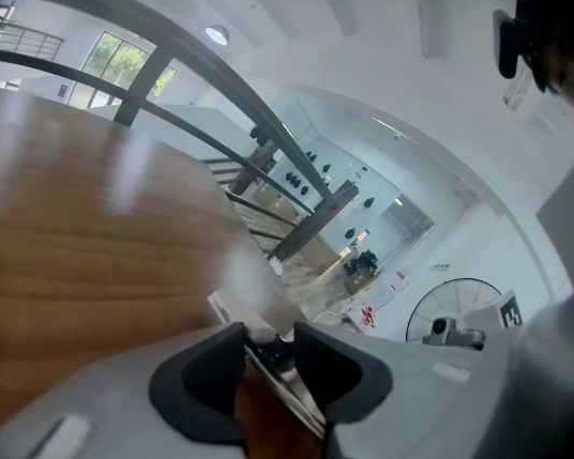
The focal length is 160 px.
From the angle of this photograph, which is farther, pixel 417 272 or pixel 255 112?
pixel 417 272

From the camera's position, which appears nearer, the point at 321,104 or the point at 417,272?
the point at 417,272

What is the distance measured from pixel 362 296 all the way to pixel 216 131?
294.4 cm

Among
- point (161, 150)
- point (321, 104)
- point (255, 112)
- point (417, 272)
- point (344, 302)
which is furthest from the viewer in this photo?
point (321, 104)

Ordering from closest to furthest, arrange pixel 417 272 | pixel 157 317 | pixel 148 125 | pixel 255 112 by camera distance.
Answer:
pixel 157 317, pixel 255 112, pixel 148 125, pixel 417 272

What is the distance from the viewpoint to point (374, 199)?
309.0cm

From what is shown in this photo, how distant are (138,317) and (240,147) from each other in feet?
8.077

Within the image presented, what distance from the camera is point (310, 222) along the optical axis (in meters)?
1.533

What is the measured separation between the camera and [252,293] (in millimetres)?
170

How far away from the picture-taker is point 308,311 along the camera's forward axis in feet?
5.558

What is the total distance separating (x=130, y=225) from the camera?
0.357 ft

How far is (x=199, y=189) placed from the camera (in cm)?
26.9

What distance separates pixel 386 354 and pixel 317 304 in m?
2.195

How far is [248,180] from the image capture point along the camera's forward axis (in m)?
2.462

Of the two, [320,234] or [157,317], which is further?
[320,234]

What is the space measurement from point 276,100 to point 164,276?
366.4 centimetres

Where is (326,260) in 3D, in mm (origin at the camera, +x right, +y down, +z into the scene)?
(725, 564, 2932)

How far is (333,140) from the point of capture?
139.28 inches

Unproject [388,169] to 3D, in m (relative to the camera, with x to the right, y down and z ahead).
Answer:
(2.034, -1.220, 2.972)

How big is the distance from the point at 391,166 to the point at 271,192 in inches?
101.57

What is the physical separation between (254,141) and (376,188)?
246.0 cm

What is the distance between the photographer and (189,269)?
130 millimetres

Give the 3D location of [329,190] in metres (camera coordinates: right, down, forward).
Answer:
(0.339, -0.309, 1.283)
